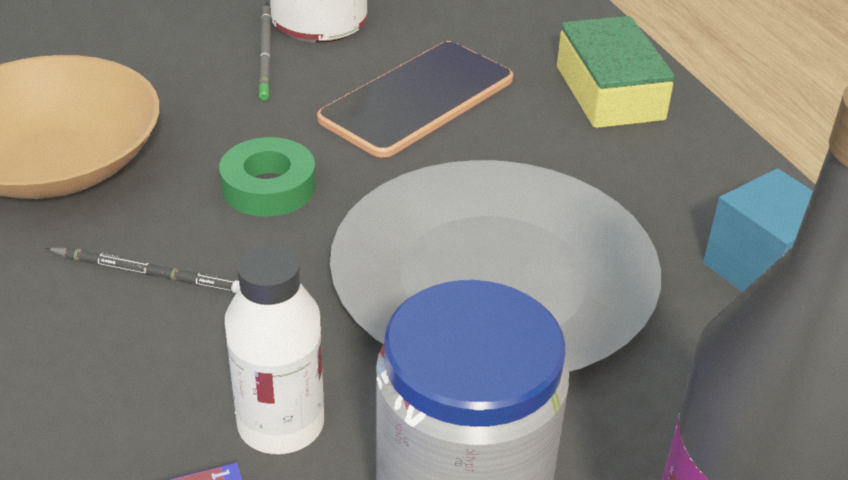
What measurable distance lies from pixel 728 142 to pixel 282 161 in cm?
32.8

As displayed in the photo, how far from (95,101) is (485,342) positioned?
18.09 inches

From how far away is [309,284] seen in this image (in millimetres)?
718

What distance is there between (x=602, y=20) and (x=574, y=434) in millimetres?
392

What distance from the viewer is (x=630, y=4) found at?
8.959 ft

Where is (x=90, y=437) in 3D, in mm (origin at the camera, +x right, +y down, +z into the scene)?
(-180, 107, 620)

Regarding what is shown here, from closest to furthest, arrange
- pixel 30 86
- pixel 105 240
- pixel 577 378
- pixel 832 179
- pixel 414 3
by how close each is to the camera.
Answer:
pixel 832 179
pixel 577 378
pixel 105 240
pixel 30 86
pixel 414 3

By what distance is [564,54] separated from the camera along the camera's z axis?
89.9 cm

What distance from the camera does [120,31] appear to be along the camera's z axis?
0.946 meters

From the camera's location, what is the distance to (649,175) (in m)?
0.815

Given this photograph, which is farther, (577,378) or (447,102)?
(447,102)

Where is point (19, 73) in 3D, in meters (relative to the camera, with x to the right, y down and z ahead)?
(-0.294, -0.121, 0.833)

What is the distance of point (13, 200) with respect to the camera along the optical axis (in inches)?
30.46

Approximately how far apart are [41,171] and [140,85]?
92 mm

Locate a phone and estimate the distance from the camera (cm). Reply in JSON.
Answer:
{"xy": [414, 98], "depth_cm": 86.7}

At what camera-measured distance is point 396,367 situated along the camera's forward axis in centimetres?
48.2

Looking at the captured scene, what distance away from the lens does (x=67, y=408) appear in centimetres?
63.5

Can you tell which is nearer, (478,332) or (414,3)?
(478,332)
